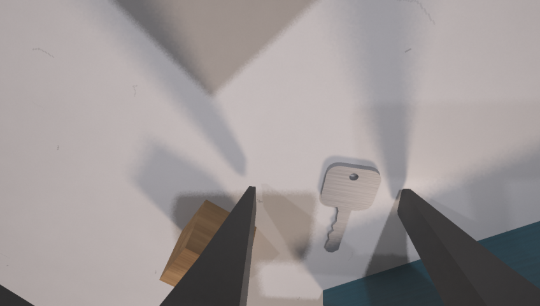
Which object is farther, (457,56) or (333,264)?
(333,264)

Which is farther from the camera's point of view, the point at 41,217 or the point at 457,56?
the point at 41,217

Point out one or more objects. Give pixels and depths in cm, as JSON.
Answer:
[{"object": "key", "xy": [348, 195], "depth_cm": 14.5}]

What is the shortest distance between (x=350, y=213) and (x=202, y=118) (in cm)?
8.5

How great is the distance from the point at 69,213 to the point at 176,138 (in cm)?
9.3

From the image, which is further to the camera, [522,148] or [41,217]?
[41,217]

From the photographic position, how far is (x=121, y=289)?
221mm

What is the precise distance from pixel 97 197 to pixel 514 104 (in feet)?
0.650

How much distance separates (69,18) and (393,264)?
0.624ft

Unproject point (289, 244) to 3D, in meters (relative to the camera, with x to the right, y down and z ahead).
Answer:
(0.011, 0.051, 0.173)

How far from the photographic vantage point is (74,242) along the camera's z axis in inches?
7.75

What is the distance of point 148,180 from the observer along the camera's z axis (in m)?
0.160

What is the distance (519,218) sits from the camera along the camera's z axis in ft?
0.474

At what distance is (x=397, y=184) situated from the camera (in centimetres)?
14.2

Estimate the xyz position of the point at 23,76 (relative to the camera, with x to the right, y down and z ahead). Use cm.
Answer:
(-10.6, -3.3, 13.5)

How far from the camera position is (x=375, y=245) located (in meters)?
0.166

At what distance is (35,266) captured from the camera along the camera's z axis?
21.8cm

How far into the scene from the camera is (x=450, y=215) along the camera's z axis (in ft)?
0.487
